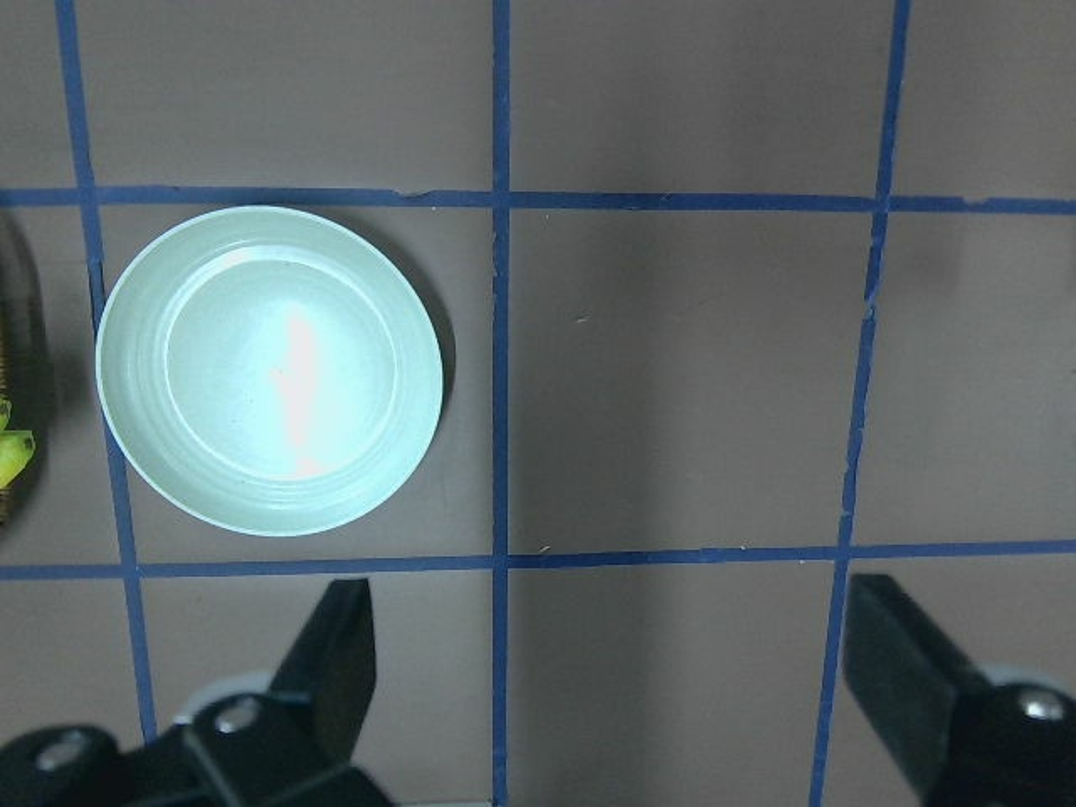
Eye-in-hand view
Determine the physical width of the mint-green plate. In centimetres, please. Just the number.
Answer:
19.9
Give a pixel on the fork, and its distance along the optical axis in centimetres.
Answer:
no fork in view
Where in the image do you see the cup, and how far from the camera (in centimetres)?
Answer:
not found
